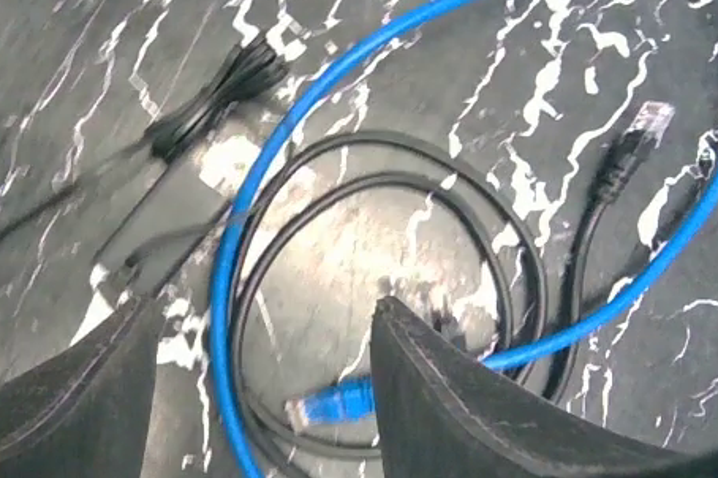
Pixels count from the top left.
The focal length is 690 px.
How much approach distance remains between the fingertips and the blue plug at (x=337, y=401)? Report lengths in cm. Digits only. 3.6
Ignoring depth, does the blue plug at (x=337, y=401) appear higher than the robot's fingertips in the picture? no
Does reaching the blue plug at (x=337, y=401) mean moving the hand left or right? right
